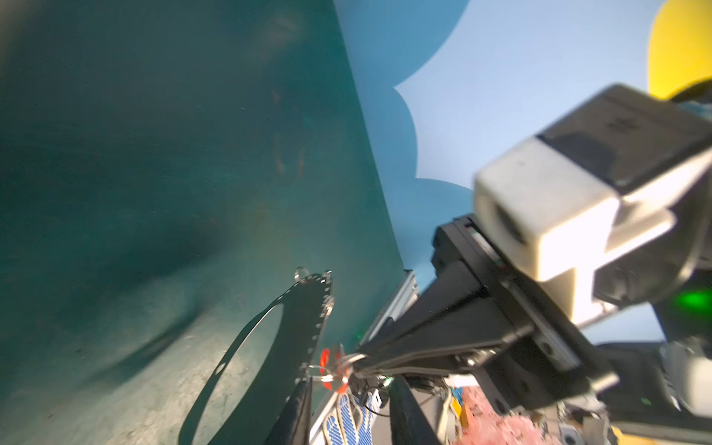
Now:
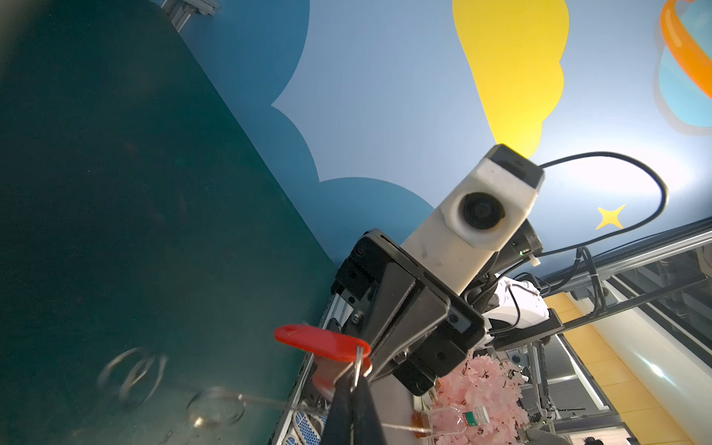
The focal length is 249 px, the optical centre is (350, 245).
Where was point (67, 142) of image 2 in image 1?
[234, 77]
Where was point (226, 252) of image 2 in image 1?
[322, 218]
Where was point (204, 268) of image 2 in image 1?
[303, 226]
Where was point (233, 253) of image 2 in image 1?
[327, 221]
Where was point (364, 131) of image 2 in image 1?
[484, 138]
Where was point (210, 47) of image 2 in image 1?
[356, 15]
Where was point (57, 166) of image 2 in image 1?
[224, 96]
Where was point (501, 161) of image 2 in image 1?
moved
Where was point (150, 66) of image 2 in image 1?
[305, 23]
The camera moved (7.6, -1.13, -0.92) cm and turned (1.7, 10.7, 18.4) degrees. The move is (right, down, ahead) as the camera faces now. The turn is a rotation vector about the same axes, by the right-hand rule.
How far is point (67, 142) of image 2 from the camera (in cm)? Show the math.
Match in image 1: (234, 77)
Lens distortion: small, but non-square pixels can throw off triangulation
Depth by eye: about 29.7 cm
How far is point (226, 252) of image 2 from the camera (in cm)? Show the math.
Match in image 1: (322, 218)
Lens distortion: small
With the camera's turn undone = (322, 218) rotated by (-1.7, -10.7, -18.4) degrees = (268, 243)
Parallax in x = 268 - 226 = 42 px
Pixels from centre = 268 - 350 = -82 px
Depth = (focal length * move right - pixels from centre * move ahead) / parallax = (249 * 7.6 - (-82) * (-0.92)) / 42 = (1892.4 - 75.44) / 42 = 1816.96 / 42 = 43.3 cm
